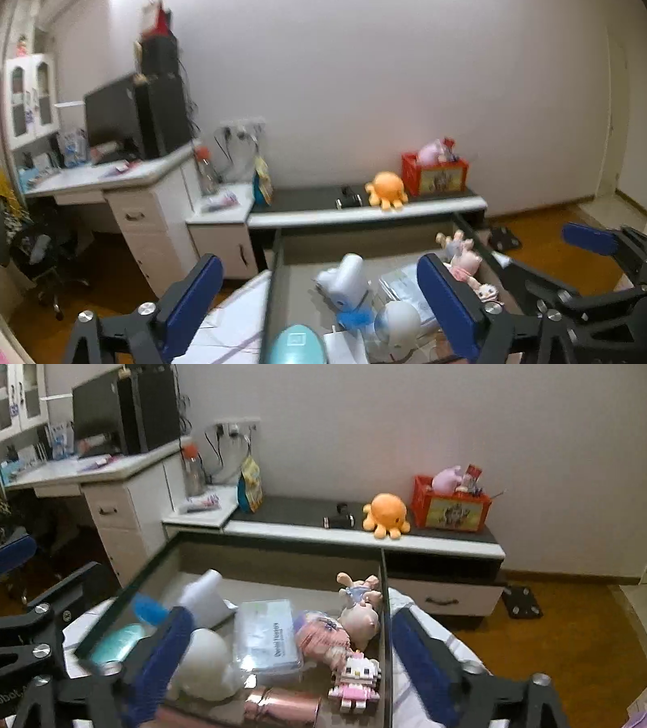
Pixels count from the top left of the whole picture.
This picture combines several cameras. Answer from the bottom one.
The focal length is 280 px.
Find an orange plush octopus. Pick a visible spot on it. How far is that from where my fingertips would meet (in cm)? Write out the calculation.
Where the fingertips would meet: pixel (291, 613), depth: about 12.9 cm
Orange plush octopus: pixel (386, 515), depth: about 98.3 cm
Ahead = object depth - fingertip depth = 98.3 - 12.9 = 85.4 cm
Right of the fingertips: about 36.0 cm
Down from the fingertips: about -11.5 cm
Distance = sqrt(ahead^2 + right^2 + down^2) = sqrt(85.4^2 + 36.0^2 + (-11.5)^2) = 93.4 cm
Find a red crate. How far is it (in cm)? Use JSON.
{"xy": [449, 505], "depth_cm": 97.7}
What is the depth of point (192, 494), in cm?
130.9
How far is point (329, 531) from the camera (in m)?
1.04
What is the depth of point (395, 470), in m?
1.18
